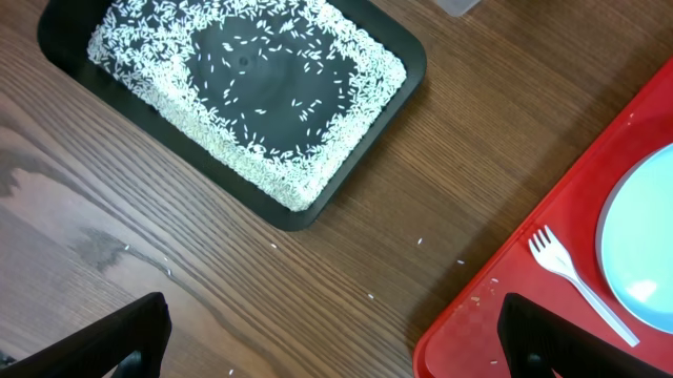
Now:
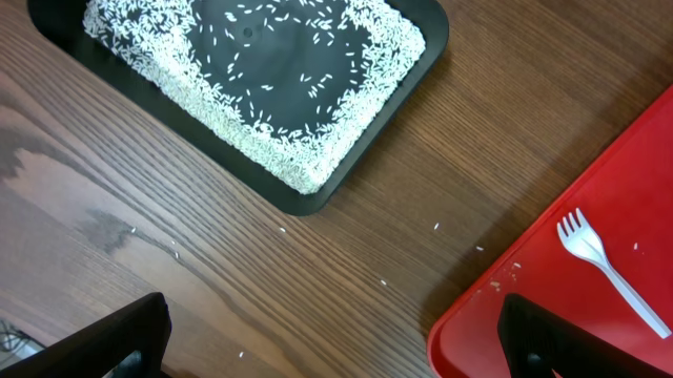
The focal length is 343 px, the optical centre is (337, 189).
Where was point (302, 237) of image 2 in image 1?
[292, 253]
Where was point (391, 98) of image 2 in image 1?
[376, 121]
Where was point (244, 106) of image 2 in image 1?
[238, 128]
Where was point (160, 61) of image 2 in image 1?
[159, 86]
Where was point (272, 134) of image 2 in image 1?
[265, 155]
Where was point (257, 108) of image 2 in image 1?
[250, 130]
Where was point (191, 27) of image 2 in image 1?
[190, 56]
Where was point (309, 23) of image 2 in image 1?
[300, 54]
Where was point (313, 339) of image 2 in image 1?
[303, 354]
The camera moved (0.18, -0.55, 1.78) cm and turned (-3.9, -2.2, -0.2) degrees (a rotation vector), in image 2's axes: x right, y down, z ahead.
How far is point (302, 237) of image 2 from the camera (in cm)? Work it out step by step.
Match in image 1: (292, 253)
Lens distortion: small
With the camera's turn undone = (292, 253) rotated by (3.9, 2.2, 0.2) degrees = (306, 229)
Disparity in y = 229 - 237 = -8 px, too small to triangulate
Estimated depth ≈ 31.7 cm
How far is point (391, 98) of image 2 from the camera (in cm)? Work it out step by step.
Match in image 1: (376, 121)
Lens distortion: small
With the camera's turn undone = (376, 121) rotated by (3.9, 2.2, 0.2) degrees = (390, 96)
Disparity in y = 96 - 98 = -2 px, too small to triangulate
Estimated depth ≈ 27.9 cm
